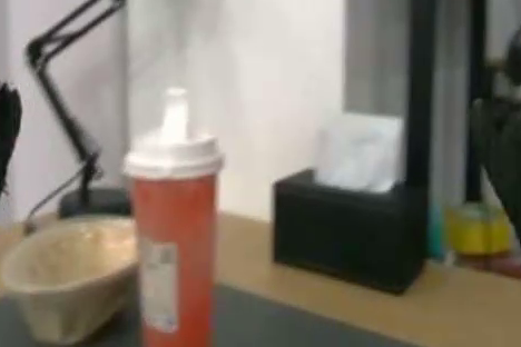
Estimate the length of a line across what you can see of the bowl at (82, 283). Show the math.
Physical span ≈ 13.9 cm
Endpoints: (53, 223), (103, 324)
Span in the image = √((103 - 53)² + (324 - 223)²) = 113 px
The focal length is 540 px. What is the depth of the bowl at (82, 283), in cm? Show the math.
Depth = focal length · physical span / span in the image = 540 · 13.9 / 113 = 66.4 cm
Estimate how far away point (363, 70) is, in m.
0.982
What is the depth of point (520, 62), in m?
2.240
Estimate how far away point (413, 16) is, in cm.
97.1
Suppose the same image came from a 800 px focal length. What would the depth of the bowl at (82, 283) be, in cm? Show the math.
Depth = focal length · physical span / span in the image = 800 · 13.9 / 113 = 98.4 cm
